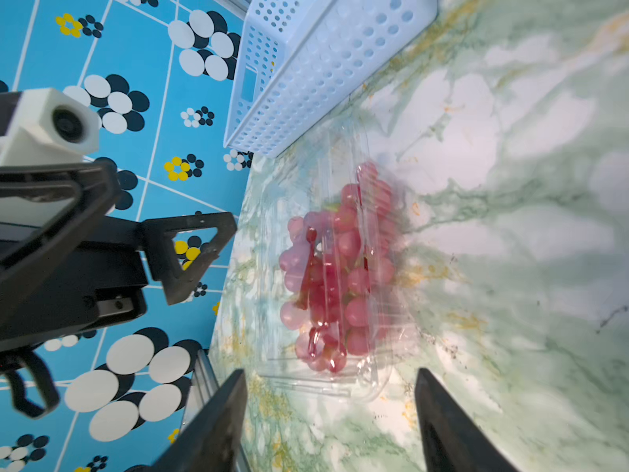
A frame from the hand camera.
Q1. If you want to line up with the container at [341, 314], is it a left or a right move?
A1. right

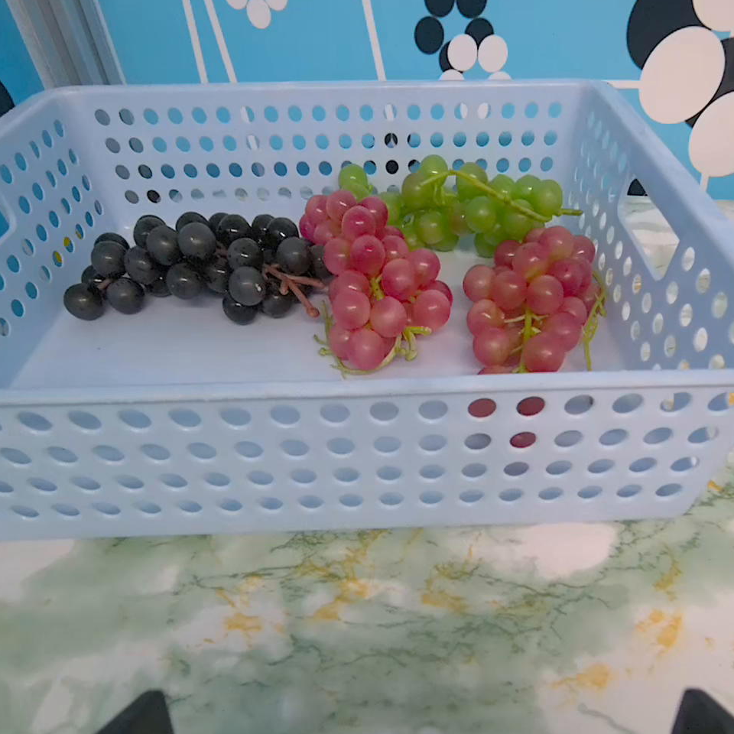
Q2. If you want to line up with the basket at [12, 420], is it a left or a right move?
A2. left

